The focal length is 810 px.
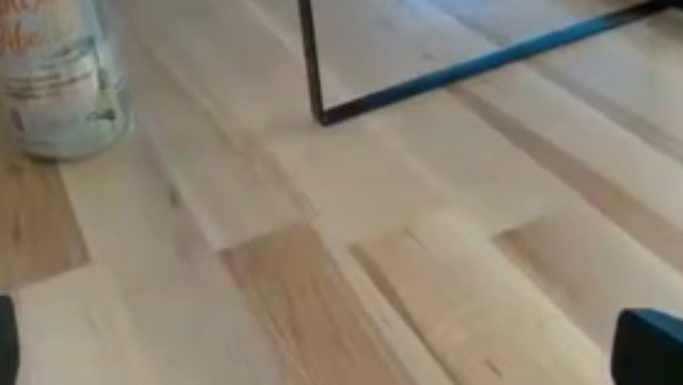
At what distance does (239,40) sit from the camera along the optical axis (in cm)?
44.7

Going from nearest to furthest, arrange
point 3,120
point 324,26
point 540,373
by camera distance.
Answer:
1. point 540,373
2. point 3,120
3. point 324,26

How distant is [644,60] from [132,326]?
26.8 centimetres

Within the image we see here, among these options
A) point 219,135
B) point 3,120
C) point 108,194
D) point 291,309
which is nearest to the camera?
point 291,309

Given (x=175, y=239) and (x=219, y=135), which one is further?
(x=219, y=135)

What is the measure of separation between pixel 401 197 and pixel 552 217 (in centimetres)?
5.7

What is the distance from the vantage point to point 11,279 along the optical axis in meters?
0.30

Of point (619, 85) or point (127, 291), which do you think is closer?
point (127, 291)

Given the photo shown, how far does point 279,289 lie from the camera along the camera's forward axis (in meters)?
0.28

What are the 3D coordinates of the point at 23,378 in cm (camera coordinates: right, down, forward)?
(-10.6, 6.2, 25.8)

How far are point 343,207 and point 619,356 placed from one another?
21.2 centimetres

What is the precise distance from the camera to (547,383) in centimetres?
24.7

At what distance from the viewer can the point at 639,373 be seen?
10.8 centimetres

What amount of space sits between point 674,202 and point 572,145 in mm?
49

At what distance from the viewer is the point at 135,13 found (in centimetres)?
48.8

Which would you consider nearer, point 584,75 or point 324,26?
point 584,75

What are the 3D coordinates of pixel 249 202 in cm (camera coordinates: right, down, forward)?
(-3.8, 0.4, 32.9)

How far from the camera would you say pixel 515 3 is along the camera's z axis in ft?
1.49

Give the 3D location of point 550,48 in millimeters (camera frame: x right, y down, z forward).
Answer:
(101, -71, 411)

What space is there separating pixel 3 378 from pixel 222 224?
22.4cm

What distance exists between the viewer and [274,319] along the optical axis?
274mm

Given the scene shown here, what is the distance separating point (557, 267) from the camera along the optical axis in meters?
0.29

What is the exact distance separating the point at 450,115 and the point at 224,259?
0.13 meters
